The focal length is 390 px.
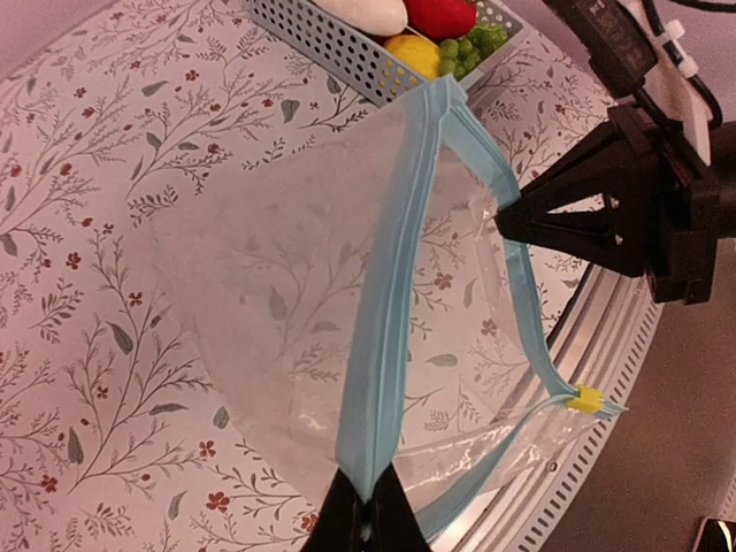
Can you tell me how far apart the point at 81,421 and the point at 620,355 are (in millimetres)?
550

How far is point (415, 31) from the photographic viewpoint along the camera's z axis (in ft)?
1.14

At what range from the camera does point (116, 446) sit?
261 mm

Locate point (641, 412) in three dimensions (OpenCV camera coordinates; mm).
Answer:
(326, 167, 362)

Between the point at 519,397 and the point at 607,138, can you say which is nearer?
the point at 607,138

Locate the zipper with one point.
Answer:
[390, 299]

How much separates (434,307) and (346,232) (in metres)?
0.10

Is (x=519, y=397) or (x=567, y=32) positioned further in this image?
(x=567, y=32)

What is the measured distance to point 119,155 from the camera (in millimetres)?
332

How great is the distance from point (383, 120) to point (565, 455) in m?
0.39

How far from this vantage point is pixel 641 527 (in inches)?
12.64

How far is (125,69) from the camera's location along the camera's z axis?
1.185 ft

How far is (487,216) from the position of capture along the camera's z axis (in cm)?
37.9

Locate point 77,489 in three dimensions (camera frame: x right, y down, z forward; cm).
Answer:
(-24.8, 18.9, 24.0)

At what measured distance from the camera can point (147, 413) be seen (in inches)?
10.83

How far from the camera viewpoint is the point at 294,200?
13.90 inches

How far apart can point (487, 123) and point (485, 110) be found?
0.069 ft

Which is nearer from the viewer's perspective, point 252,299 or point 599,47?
point 599,47
